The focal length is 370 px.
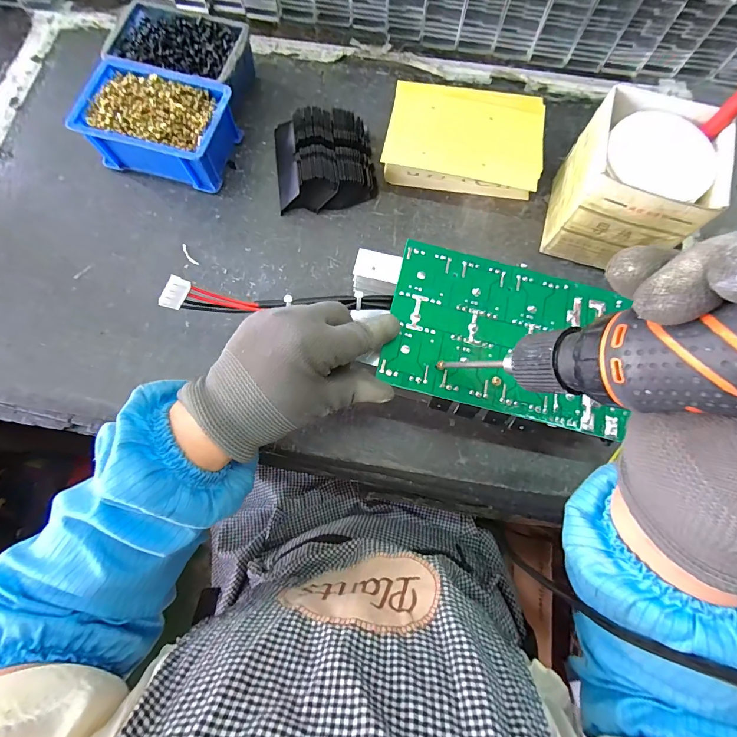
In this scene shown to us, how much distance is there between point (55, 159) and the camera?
0.44 m

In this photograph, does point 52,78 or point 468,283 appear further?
point 52,78

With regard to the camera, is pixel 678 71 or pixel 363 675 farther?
pixel 678 71

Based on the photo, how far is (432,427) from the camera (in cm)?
35.9

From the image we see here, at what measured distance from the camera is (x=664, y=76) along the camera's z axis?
0.50 meters

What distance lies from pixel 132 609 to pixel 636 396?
33.4 centimetres

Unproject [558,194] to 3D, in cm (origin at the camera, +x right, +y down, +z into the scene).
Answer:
(21.4, -19.6, 41.2)

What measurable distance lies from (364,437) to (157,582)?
0.19 meters

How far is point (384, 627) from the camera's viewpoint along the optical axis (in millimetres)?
238

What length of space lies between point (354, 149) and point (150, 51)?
10.55 inches

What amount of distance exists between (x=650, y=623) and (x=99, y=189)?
623 mm

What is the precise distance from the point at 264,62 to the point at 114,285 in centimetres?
35.6

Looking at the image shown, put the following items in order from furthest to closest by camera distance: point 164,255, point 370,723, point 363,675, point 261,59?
point 261,59, point 164,255, point 363,675, point 370,723

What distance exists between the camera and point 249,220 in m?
0.42

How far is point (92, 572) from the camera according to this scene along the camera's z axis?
0.767 ft

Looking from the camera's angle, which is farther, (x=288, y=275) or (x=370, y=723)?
(x=288, y=275)

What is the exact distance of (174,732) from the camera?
7.02 inches

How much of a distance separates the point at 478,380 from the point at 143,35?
55.2 cm

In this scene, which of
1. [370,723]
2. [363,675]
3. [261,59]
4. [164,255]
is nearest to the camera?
[370,723]

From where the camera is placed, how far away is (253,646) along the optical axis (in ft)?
0.72

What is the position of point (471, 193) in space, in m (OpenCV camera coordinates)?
(0.120, -0.205, 0.427)

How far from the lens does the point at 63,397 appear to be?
362 mm

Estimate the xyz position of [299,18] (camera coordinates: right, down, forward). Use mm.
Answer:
(-97, -488, 510)
